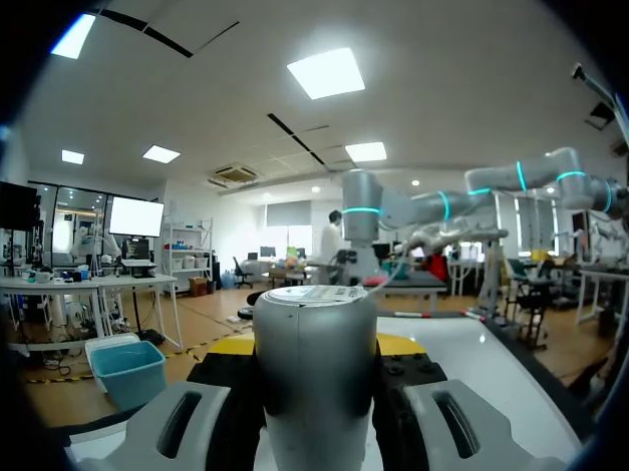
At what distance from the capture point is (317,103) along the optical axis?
6.876 ft

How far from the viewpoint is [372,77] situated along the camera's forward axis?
5.259 ft

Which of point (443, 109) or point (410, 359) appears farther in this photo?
point (443, 109)

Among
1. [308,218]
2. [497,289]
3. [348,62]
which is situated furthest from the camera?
[308,218]

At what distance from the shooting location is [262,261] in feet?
17.629

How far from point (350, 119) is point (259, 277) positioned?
14.273 ft

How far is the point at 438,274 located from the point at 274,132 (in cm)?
381.9

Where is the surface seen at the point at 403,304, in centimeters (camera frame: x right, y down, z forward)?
(149.2, 114.5, 320.5)

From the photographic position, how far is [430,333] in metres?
0.508

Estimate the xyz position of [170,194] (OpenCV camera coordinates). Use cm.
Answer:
(-329.6, -95.7, 397.9)

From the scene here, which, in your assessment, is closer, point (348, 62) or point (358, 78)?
point (348, 62)

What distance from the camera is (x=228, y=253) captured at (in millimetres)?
5229

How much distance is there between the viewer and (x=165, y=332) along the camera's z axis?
186.6cm

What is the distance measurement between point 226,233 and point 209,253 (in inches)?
30.37

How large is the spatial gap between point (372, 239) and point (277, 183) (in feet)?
14.410

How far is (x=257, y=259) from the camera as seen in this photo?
5666 millimetres

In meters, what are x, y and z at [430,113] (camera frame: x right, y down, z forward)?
(1.400, -1.514, 2.000)

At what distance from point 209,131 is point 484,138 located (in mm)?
3978

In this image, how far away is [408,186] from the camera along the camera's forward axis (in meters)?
4.386

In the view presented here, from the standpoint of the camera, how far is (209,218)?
4.869 m

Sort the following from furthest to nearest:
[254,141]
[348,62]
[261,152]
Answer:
[261,152] > [254,141] > [348,62]

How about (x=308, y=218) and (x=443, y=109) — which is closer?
(x=443, y=109)

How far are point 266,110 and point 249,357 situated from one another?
8.765ft
